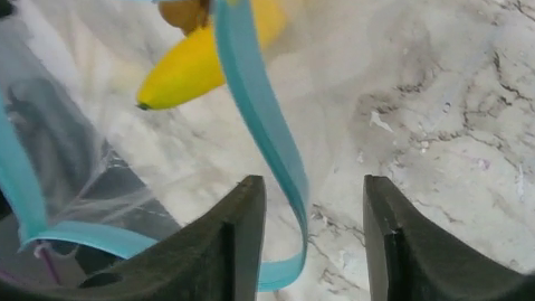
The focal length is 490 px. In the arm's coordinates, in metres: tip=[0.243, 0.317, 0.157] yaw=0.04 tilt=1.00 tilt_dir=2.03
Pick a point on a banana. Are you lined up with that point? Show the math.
Banana: pixel (184, 76)
Where the gripper would land if lowered vertically: (459, 157)
Error right in the picture ~ -0.106 m
Error up in the picture ~ 0.042 m
Picture right, in the arm's axes = (cos(yaw), sin(yaw)) = (cos(0.04), sin(0.04)) = (0.999, 0.040)
Picture up, in the arm's axes = (-sin(yaw), cos(yaw)) = (-0.040, 0.999)
Move = error right * picture right + error up * picture up = -0.106 * (0.999, 0.040) + 0.042 * (-0.040, 0.999) = (-0.108, 0.038) m
Target = tip + move = (0.243, 0.317) + (-0.108, 0.038) = (0.135, 0.355) m
Distance to move = sqrt((-0.108)**2 + 0.038**2) = 0.114 m
Lined up (within 0.02 m)? 0.114 >= 0.02, so no
